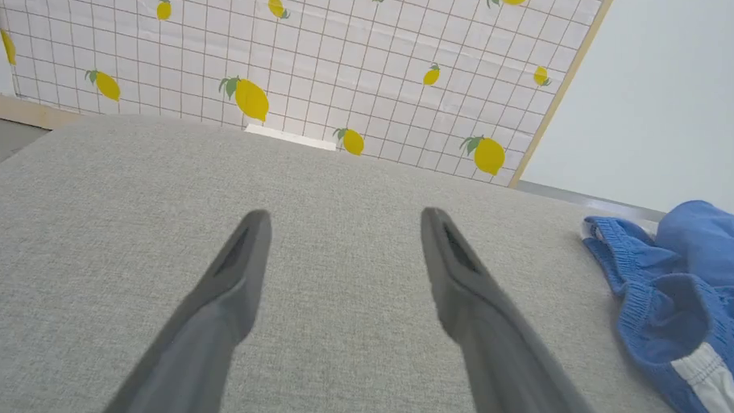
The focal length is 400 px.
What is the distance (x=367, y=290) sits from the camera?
26.5 centimetres

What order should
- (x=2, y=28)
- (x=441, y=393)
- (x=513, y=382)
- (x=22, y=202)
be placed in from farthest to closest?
1. (x=2, y=28)
2. (x=22, y=202)
3. (x=441, y=393)
4. (x=513, y=382)

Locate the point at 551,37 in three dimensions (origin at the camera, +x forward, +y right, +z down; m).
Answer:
(0.843, 0.381, -0.352)

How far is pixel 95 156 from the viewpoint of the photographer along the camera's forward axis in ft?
1.092

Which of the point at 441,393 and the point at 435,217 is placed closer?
the point at 435,217

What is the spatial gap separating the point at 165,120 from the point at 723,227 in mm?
540

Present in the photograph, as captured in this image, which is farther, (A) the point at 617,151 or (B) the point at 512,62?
(A) the point at 617,151

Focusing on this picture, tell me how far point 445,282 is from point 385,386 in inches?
5.62

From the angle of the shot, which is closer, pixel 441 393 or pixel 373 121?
pixel 441 393

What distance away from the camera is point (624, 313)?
0.294 metres

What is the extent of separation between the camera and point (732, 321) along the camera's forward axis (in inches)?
10.33

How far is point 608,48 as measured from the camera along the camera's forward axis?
1.040 m

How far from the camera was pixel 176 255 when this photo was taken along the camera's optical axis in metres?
0.250

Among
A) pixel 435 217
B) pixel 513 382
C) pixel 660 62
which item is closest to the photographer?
pixel 513 382

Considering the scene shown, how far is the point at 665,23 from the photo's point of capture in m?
1.011

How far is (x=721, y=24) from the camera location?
3.339 feet

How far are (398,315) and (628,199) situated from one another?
4.322 ft

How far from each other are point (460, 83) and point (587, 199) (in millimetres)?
646

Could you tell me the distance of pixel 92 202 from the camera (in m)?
0.279

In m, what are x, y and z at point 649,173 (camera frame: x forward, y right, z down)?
(1.254, 0.848, -0.100)

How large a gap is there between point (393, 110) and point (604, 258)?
0.632m

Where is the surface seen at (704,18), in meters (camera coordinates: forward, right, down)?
(1.009, 0.836, -0.467)

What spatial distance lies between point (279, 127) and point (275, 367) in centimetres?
78.5
